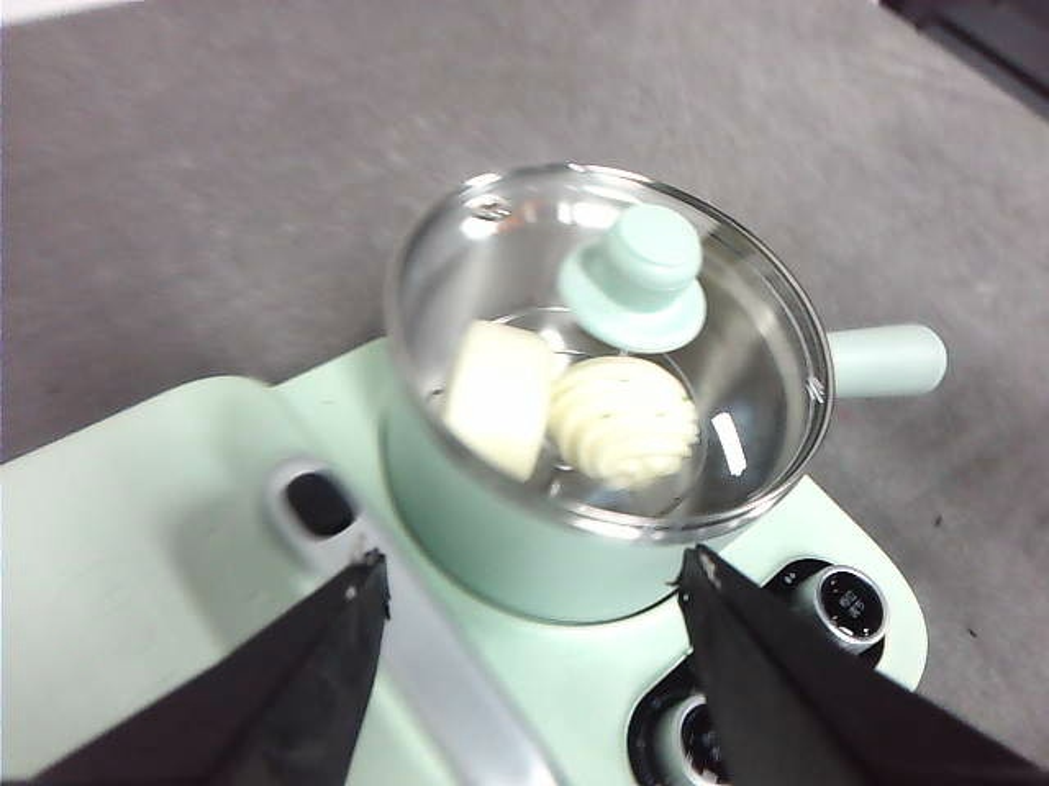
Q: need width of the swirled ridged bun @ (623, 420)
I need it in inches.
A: 2.2 in
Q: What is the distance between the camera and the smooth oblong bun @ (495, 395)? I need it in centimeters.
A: 26.1 cm
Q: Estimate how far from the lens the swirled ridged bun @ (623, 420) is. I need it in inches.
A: 10.6 in
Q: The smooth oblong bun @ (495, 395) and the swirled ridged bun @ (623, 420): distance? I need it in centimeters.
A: 4.8 cm
